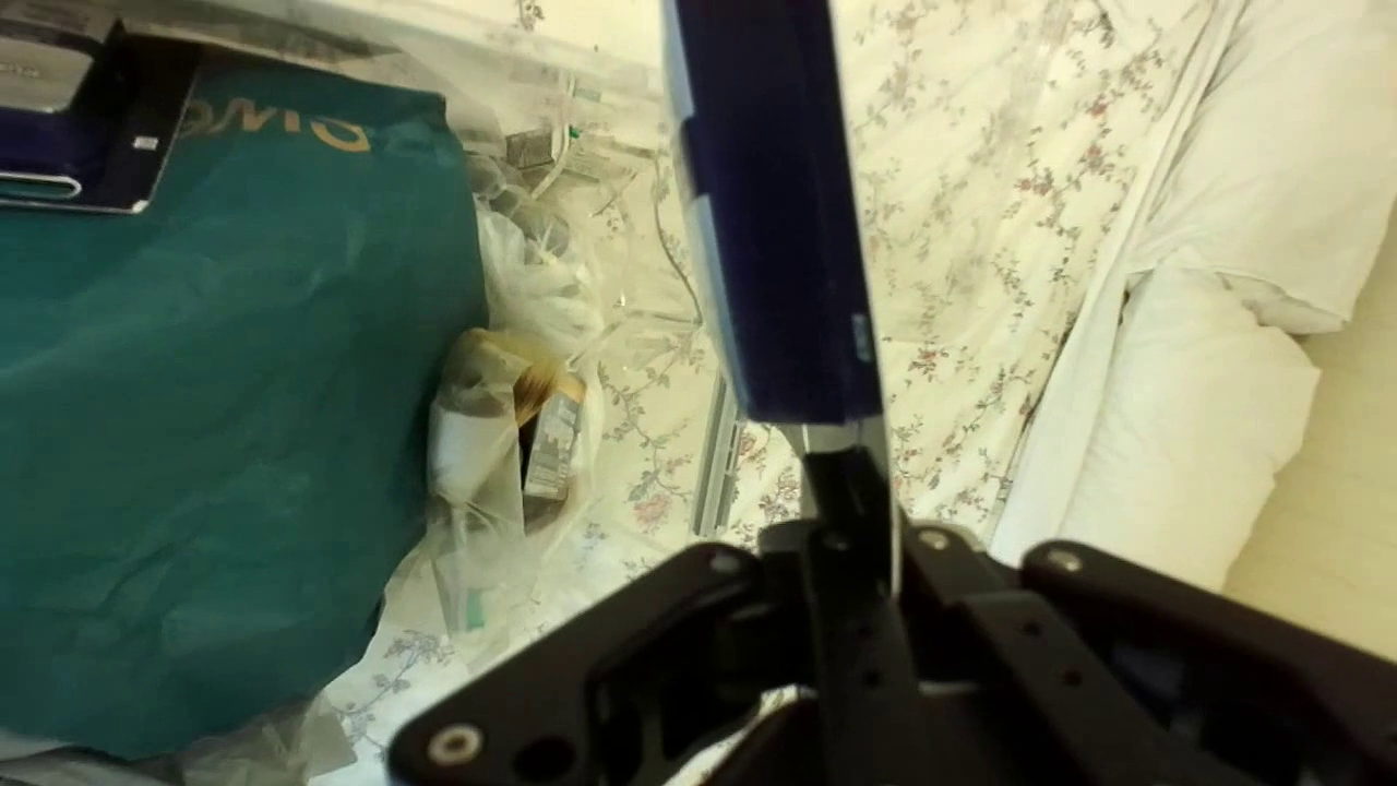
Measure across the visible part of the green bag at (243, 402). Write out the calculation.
Real span ≈ 29.3 cm
Opposite edges: (243, 57), (243, 722)
Span in pixels = 722 - 57 = 665 px
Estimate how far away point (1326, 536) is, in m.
1.056
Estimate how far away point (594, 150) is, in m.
0.487
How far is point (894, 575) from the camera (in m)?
0.116
